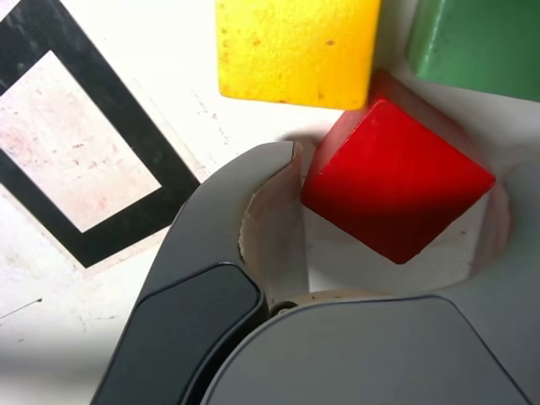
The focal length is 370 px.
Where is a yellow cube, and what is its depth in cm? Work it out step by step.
Pixel: (297, 15)
Endpoints: (217, 31), (375, 31)
Size in the image = 375 - 217 = 158 px
Physical size: about 4.0 cm
Depth = focal length * physical size / size in the image = 370 * 4.0 / 158 = 9.4 cm
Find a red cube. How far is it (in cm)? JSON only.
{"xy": [397, 170], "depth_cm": 10.2}
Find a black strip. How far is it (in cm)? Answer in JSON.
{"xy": [38, 26], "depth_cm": 14.2}
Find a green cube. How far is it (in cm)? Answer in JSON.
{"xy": [508, 23], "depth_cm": 8.2}
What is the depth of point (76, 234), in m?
0.192
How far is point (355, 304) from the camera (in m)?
0.061
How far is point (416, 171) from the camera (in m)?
0.101
